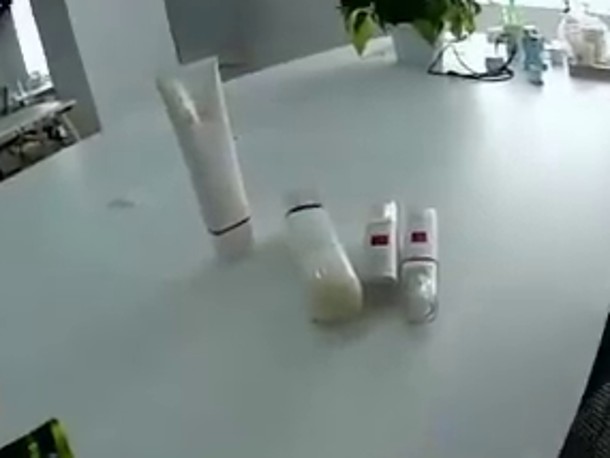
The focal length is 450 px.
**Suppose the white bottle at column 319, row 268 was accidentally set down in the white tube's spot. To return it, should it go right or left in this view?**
right

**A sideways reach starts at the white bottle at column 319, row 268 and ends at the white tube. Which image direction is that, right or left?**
left

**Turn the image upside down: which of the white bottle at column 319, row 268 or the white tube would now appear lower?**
the white tube

